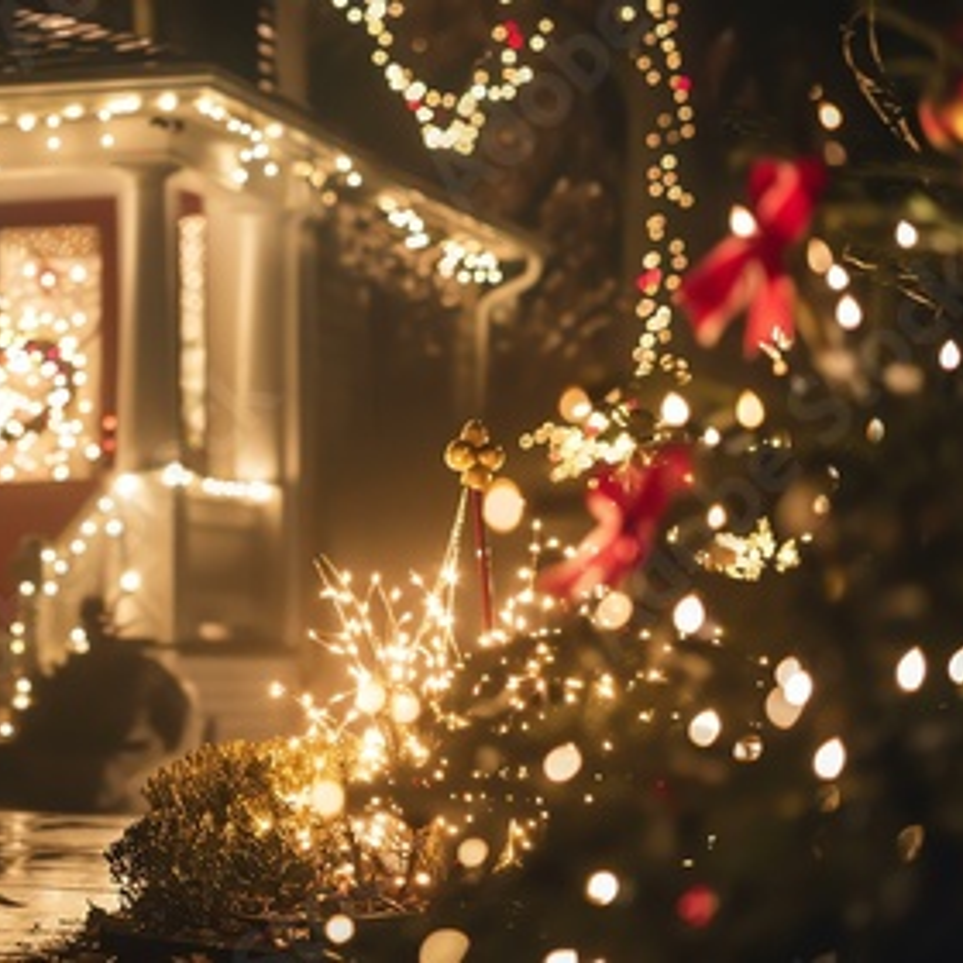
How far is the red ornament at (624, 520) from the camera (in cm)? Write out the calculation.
Edges: (664, 443), (569, 599)
Physical size: about 30.3 cm
Size in the image = sqrt((664 - 569)^2 + (599 - 443)^2) = 183 px
Focal length: about 3140 px
Distance = focal length * physical size / size in the image = 3140 * 30.3 / 183 = 519.9 cm
